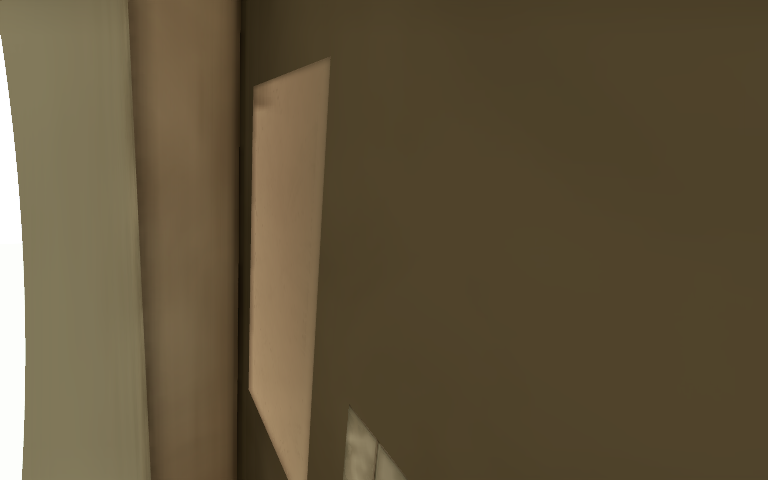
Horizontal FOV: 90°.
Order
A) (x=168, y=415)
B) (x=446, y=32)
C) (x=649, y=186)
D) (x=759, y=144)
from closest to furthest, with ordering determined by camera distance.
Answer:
(x=759, y=144) < (x=649, y=186) < (x=446, y=32) < (x=168, y=415)

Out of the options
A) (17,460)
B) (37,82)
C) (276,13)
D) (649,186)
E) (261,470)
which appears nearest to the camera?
(37,82)

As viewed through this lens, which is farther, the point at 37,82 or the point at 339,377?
the point at 339,377

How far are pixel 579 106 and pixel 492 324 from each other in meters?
0.14

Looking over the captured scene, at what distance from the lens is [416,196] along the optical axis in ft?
1.05

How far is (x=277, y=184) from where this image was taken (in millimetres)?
642

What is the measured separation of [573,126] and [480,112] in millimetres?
70

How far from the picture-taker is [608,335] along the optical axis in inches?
7.58

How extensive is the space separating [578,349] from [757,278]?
84 millimetres

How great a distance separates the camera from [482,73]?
0.26m

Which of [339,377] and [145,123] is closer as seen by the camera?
[339,377]

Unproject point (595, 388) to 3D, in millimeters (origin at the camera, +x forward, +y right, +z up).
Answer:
(199, 110, -77)

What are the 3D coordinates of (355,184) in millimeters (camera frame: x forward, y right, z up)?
(411, -31, 60)

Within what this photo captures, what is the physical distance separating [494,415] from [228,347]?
33.80 inches

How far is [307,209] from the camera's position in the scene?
53.2 cm

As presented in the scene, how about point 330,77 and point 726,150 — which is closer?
point 726,150

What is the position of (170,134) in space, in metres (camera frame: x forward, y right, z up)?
(0.794, -0.442, 0.218)

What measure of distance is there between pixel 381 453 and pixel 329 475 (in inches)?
6.47

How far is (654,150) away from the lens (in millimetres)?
172

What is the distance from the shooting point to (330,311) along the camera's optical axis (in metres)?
0.48

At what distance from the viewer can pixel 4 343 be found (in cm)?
1305.8

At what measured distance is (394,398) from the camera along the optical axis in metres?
0.36

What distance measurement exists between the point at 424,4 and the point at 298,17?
30.0 centimetres
